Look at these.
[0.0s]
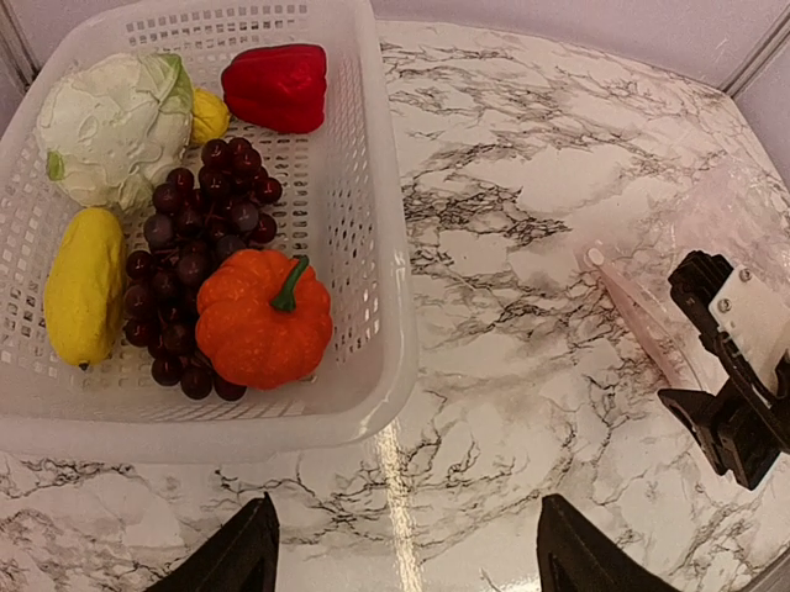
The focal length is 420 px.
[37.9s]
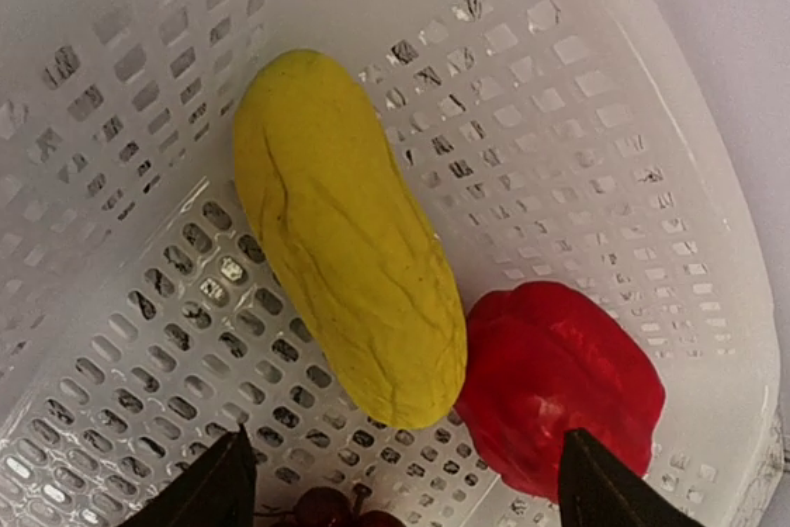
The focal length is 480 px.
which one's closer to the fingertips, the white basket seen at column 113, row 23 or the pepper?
pepper
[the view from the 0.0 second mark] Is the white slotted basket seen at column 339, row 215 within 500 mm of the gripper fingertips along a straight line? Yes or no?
yes
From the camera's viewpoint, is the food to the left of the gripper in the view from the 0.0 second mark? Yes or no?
yes
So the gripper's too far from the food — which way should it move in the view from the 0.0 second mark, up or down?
up
